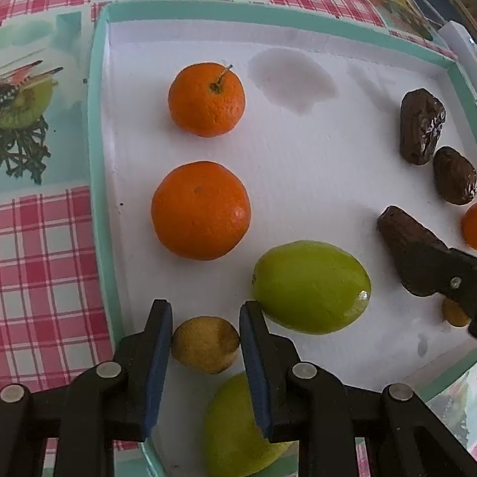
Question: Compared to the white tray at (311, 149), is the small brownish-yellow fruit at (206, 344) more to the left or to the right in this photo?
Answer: Left

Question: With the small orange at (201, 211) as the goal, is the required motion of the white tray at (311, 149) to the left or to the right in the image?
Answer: Left

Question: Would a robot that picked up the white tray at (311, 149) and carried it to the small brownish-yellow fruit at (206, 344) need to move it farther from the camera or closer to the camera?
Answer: Closer

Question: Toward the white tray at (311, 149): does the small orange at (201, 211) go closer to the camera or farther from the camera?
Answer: Farther

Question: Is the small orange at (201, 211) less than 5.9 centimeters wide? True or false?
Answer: True

